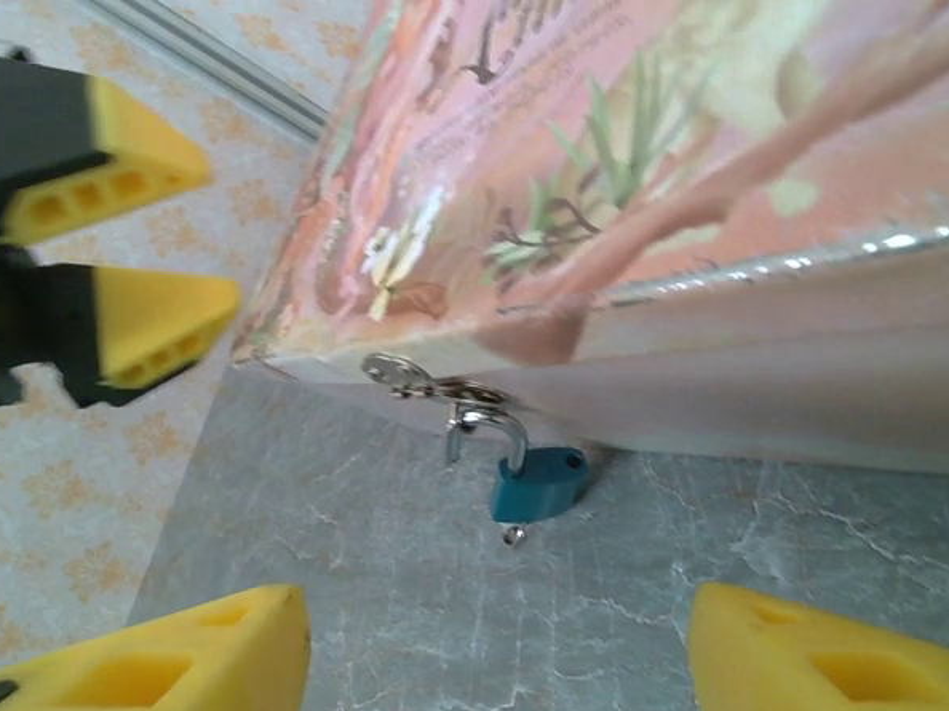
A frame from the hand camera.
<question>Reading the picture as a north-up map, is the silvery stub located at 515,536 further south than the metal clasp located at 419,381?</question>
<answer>yes</answer>
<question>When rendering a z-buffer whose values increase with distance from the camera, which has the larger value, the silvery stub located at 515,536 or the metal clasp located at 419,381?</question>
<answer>the silvery stub</answer>
